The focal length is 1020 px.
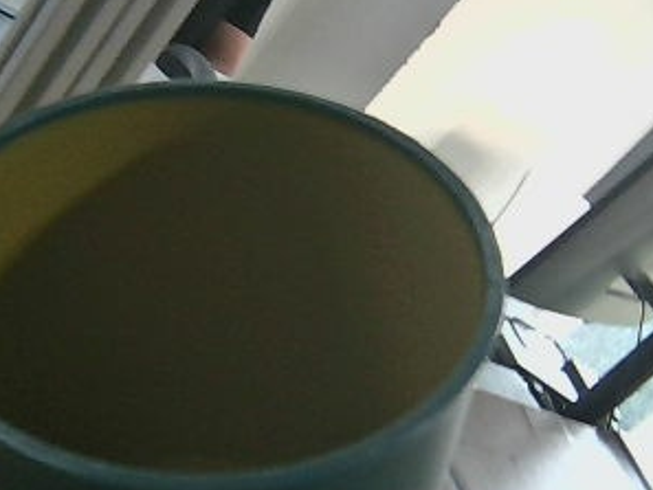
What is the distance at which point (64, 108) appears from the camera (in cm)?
14.1

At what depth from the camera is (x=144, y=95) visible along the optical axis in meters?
0.147

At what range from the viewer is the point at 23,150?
0.450 ft

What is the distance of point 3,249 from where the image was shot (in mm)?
142
